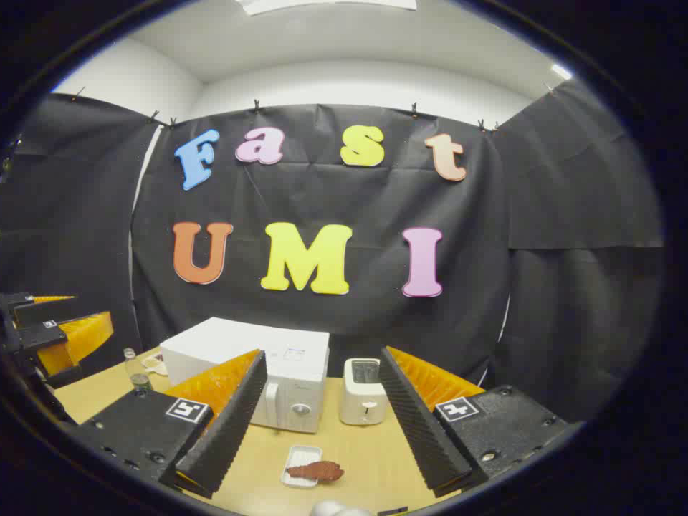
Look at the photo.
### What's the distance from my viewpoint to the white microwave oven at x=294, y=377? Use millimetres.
403 mm

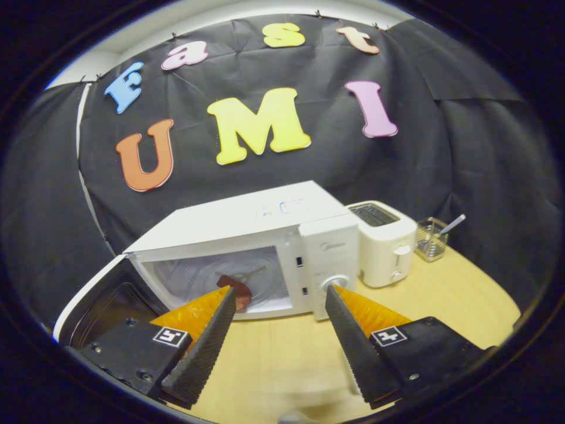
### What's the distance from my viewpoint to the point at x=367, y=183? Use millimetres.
704 mm

